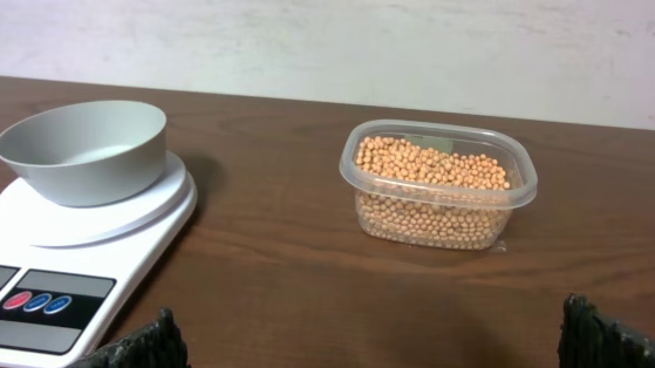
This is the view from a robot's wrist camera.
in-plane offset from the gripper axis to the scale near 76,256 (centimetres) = left by 21; down by 8
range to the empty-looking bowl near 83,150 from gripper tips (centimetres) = 38
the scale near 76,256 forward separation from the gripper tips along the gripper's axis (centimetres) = 17
